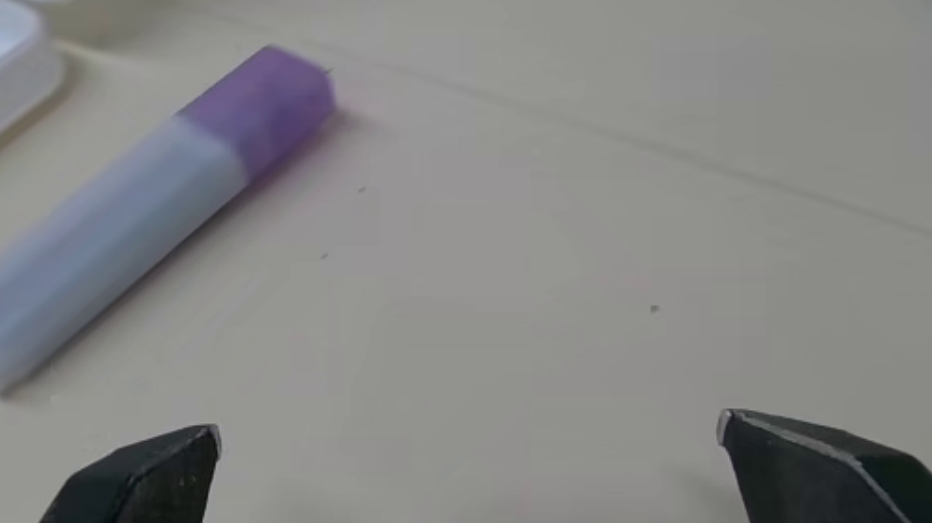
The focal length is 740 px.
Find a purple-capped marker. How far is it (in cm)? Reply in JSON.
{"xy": [17, 310], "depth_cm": 15.8}
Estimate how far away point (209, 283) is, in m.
0.180
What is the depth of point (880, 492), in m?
0.069
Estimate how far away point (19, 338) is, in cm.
15.8
